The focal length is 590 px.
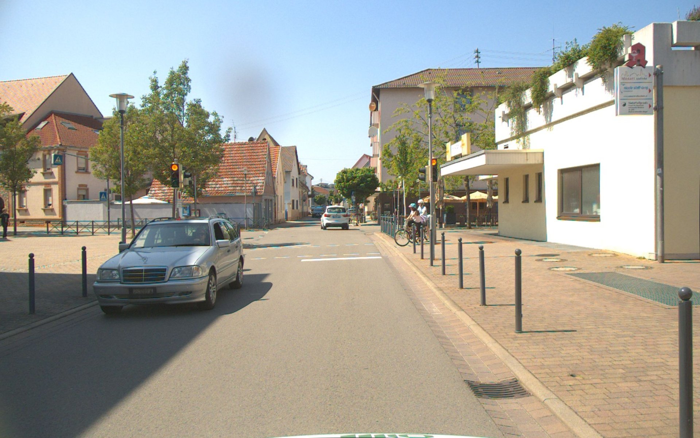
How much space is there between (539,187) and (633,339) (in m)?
15.4

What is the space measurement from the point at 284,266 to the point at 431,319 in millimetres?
8097

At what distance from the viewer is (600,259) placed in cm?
1434

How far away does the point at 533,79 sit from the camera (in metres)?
20.0

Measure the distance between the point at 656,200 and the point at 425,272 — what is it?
575 cm

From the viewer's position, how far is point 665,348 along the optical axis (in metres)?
6.11

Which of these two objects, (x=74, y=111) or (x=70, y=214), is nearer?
(x=70, y=214)

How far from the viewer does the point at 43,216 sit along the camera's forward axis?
5568 centimetres

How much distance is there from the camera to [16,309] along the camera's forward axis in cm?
938

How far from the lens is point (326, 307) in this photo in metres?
9.30

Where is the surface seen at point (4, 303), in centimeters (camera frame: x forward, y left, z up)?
(998, 596, -142)

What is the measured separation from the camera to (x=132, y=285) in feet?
28.8

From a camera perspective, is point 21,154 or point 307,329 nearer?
point 307,329

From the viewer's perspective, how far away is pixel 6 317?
8738mm

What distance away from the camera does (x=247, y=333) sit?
739cm

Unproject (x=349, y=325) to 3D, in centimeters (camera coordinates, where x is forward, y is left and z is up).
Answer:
(779, 8, -138)

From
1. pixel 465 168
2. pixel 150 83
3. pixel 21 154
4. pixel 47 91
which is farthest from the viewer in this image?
pixel 47 91

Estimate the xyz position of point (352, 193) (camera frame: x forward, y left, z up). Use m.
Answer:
(52.58, 0.25, 1.86)

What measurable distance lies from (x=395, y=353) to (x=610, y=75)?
12503mm

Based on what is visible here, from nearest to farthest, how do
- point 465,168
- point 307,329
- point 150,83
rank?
point 307,329, point 465,168, point 150,83

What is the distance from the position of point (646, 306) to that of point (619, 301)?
0.52 meters

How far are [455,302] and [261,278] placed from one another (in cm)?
550

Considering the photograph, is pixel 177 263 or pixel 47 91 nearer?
pixel 177 263
